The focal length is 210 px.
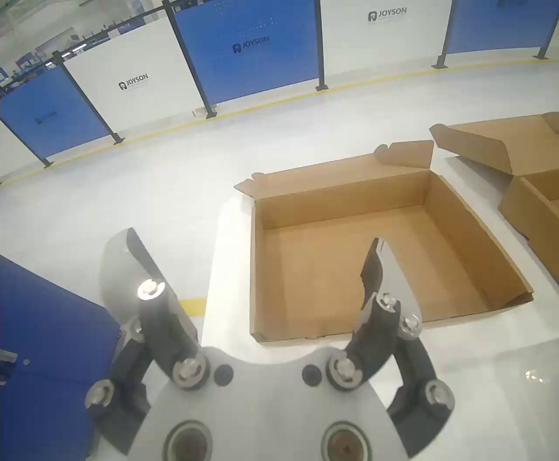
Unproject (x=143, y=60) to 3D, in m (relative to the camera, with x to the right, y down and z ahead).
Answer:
(-1.504, -2.014, 2.335)

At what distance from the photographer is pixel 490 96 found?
184.8 centimetres

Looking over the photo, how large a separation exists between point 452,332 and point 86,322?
4.291 feet

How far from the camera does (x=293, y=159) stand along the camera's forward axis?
1825mm

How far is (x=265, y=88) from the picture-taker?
264.9cm

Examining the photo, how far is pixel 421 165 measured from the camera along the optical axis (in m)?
0.37

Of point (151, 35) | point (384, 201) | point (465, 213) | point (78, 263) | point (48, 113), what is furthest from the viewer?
point (48, 113)

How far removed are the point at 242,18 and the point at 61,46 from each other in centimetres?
245.0

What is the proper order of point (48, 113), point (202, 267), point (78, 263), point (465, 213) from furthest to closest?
point (48, 113), point (78, 263), point (202, 267), point (465, 213)

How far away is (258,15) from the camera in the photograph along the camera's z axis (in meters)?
2.04

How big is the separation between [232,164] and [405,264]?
6.240 ft

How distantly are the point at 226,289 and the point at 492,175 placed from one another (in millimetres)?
569

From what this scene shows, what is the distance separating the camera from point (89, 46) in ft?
7.19

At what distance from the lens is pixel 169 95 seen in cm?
268.4

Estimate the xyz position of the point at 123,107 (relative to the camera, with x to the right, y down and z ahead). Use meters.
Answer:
(-2.025, -1.684, 2.760)

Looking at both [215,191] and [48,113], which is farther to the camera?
[48,113]

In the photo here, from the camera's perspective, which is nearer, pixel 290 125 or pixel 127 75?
pixel 290 125

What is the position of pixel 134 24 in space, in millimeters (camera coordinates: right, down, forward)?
(-1503, -2272, 2094)

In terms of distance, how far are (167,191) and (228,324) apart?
6.355 feet

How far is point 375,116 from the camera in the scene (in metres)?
1.99

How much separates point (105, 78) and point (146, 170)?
1427 mm

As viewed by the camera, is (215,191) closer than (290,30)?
Yes

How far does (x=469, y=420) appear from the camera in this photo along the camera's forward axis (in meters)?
0.20
